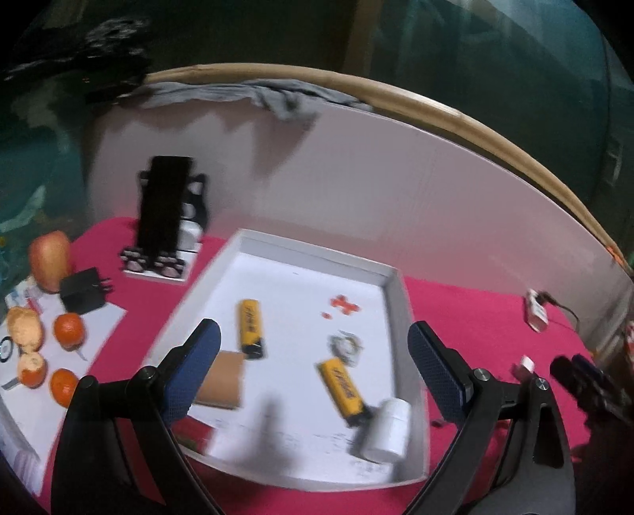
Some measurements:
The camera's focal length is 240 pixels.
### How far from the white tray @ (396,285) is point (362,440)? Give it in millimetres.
227 millimetres

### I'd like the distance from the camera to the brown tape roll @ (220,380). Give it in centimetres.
16.4 centimetres

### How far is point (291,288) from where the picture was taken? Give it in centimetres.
33.8 centimetres

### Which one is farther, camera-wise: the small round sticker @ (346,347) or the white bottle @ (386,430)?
the small round sticker

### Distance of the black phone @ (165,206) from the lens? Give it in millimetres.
285 millimetres

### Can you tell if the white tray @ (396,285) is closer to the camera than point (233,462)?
no

